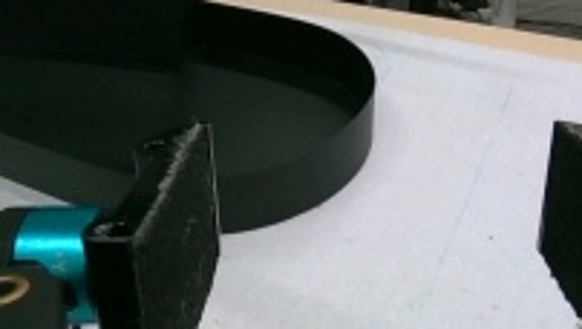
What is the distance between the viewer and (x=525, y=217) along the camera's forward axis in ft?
0.85

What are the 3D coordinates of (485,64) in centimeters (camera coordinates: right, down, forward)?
(11.6, -5.9, 36.9)

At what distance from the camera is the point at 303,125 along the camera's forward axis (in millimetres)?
325

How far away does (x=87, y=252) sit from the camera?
75 mm

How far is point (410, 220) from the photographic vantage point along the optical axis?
0.859 feet

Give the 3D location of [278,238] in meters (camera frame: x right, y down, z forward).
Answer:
(-0.005, 0.030, 0.258)

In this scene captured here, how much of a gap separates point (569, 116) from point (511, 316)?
0.478ft

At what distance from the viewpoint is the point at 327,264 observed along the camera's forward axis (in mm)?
244

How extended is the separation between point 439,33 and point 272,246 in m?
0.26

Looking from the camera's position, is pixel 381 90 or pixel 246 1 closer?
pixel 381 90

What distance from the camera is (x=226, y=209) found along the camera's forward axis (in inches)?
9.96

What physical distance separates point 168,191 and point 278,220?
0.18 metres

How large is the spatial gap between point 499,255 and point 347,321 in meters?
0.07

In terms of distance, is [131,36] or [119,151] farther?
[119,151]

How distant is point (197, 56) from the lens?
39.3 centimetres

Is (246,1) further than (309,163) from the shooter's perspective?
Yes

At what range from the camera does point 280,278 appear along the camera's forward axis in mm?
239

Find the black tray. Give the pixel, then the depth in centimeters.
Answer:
(298,131), 32.0 centimeters
